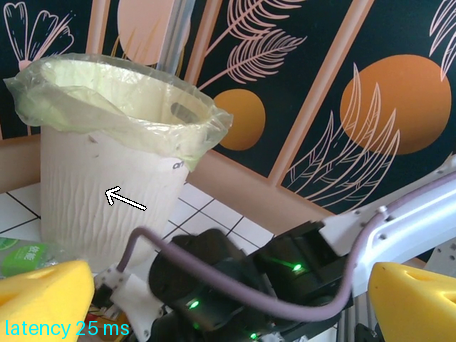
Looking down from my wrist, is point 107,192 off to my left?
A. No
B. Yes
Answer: B
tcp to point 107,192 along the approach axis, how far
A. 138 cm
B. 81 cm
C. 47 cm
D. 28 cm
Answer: D
